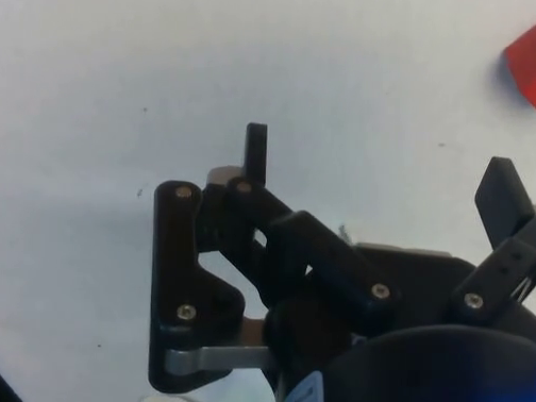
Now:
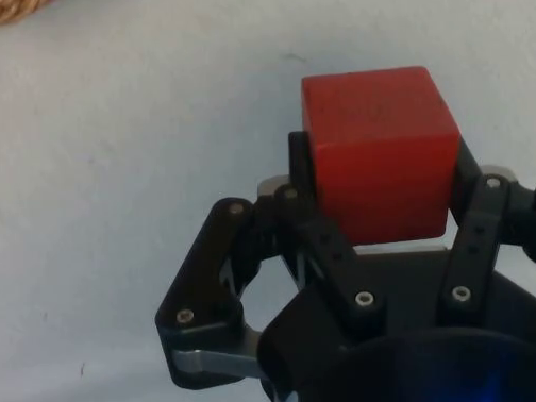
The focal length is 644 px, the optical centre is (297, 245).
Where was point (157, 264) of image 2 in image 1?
[302, 96]
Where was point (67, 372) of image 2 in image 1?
[123, 188]
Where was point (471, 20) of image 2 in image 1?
out of view
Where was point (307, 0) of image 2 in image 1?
out of view
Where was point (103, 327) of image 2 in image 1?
[197, 148]
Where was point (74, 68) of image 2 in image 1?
out of view
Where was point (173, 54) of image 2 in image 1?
out of view
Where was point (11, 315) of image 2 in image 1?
[109, 92]
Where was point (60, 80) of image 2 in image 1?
out of view
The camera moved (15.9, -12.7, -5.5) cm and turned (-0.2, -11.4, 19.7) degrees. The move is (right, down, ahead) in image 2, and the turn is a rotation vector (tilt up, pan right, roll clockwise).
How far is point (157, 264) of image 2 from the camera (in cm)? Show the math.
In image 1: (302, 96)
Lens distortion: small
With the camera's turn undone = (302, 96) rotated by (0.2, 11.4, -19.7) degrees = (377, 77)
Parallax in x = 377 − 157 = 220 px
Pixels from centre = 377 − 297 = 80 px
Depth = (focal length × move right − pixels from centre × move ahead) / parallax = (644 × 15.9 − 80 × (-5.5)) / 220 = (10239.6 − (-440)) / 220 = 10679.6 / 220 = 48.5 cm
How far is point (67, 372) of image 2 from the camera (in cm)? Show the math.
In image 1: (123, 188)
Lens distortion: small
With the camera's turn undone = (123, 188) rotated by (0.2, 11.4, -19.7) degrees = (244, 226)
Parallax in x = 244 − 67 = 177 px
Pixels from centre = 244 − 297 = -53 px
Depth = (focal length × move right − pixels from centre × move ahead) / parallax = (644 × 15.9 − (-53) × (-5.5)) / 177 = (10239.6 − 291.5) / 177 = 9948.1 / 177 = 56.2 cm
